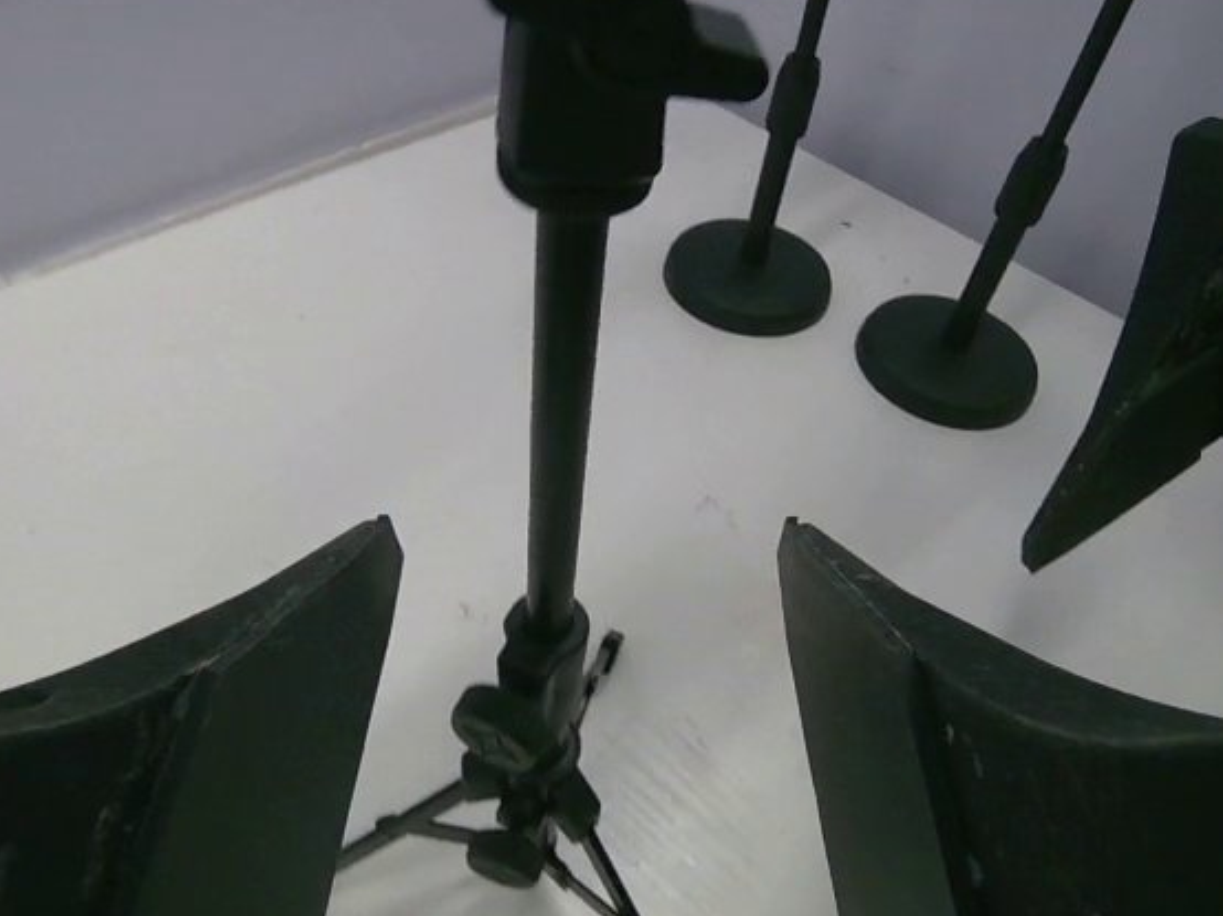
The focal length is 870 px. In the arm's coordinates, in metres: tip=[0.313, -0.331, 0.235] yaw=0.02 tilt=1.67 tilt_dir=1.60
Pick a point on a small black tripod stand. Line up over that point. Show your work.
Small black tripod stand: pixel (605, 40)
Spot straight below the gripper: (587, 547)
Error right in the picture ≈ -0.005 m (as if seen from straight overhead; perspective puts the point's pixel right of the landing spot)
Error up in the picture ≈ -0.011 m (as if seen from straight overhead; perspective puts the point's pixel above the landing spot)
Picture right, in the arm's axes = (cos(yaw), sin(yaw)) = (cos(0.02), sin(0.02)) = (1.000, 0.020)
Picture up, in the arm's axes = (-sin(yaw), cos(yaw)) = (-0.020, 1.000)
Move = error right × picture right + error up × picture up = -0.005 × (1.000, 0.020) + (-0.011) × (-0.020, 1.000) = (-0.005, -0.011) m
New position = tip + move = (0.313, -0.331) + (-0.005, -0.011) = (0.308, -0.342) m
Distance to move = √((-0.005)² + (-0.011)²) = 0.012 m
Already lined up (within 0.02 m)? 0.012 < 0.02, so yes
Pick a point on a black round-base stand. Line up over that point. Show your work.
Black round-base stand: pixel (979, 385)
Spot straight below the gripper: (587, 547)
Error right in the picture ≈ 0.236 m
Error up in the picture ≈ 0.289 m
Picture right, in the arm's axes = (cos(yaw), sin(yaw)) = (cos(0.02), sin(0.02)) = (1.000, 0.020)
Picture up, in the arm's axes = (-sin(yaw), cos(yaw)) = (-0.020, 1.000)
Move = error right × picture right + error up × picture up = 0.236 × (1.000, 0.020) + 0.289 × (-0.020, 1.000) = (0.230, 0.294) m
New position = tip + move = (0.313, -0.331) + (0.230, 0.294) = (0.543, -0.037) m
Distance to move = √(0.230² + 0.294²) = 0.373 m
Already lined up (within 0.02 m)? 0.373 ≥ 0.02, so no
